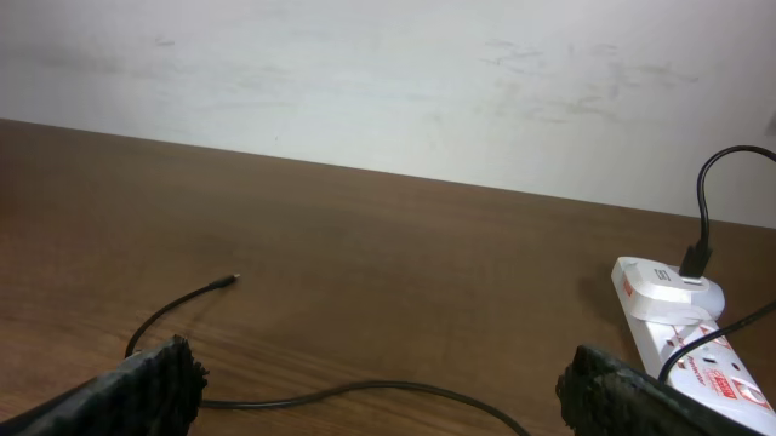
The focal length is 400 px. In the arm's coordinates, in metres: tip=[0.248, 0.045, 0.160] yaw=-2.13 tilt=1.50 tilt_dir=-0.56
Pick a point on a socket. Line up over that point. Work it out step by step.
Socket: pixel (685, 339)
Where the gripper would land: below the picture
Error right in the picture ~ 0.240 m
Error up in the picture ~ 0.159 m
Picture right, in the arm's axes = (cos(yaw), sin(yaw)) = (cos(-2.13), sin(-2.13)) = (-0.531, -0.848)
Picture up, in the arm's axes = (-sin(yaw), cos(yaw)) = (0.848, -0.531)
Move = error right * picture right + error up * picture up = 0.240 * (-0.531, -0.848) + 0.159 * (0.848, -0.531) = (0.007, -0.288) m
Goal = tip + move = (0.248, 0.045) + (0.007, -0.288) = (0.255, -0.243) m
Distance to move = sqrt(0.007**2 + (-0.288)**2) = 0.288 m
Lined up to begin with (within 0.02 m)? 0.288 >= 0.02, so no
